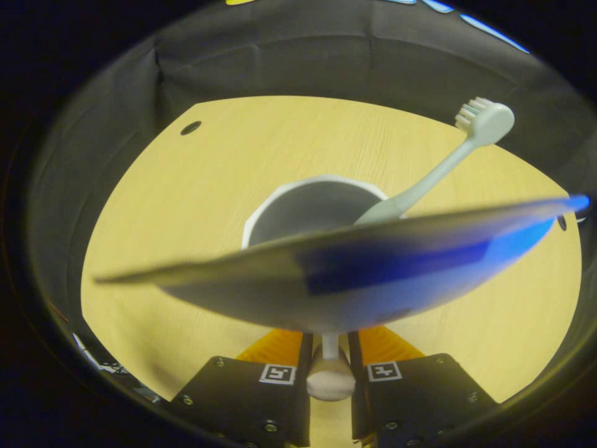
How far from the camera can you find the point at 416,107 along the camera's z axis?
1.106 ft

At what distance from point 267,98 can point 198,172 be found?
0.867 feet

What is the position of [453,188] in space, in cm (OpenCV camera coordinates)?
(20.9, -5.9, 20.9)

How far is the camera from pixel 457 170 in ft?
0.724

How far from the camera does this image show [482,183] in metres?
0.204

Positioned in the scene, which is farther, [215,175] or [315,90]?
[315,90]

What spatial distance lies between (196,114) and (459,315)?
0.684 metres

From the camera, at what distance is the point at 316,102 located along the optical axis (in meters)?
0.338

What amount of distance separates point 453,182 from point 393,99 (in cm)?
30.6

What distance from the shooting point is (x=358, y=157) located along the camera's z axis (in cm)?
25.0

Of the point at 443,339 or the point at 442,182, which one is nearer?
the point at 443,339

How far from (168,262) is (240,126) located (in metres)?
0.289

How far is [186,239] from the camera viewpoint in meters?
0.232

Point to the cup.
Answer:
(303,208)

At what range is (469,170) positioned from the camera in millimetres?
217

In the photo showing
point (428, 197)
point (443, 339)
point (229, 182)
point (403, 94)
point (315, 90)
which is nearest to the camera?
point (443, 339)

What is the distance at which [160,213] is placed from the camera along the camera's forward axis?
262mm

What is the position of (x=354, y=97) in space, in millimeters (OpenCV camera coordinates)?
(125, -364, 393)
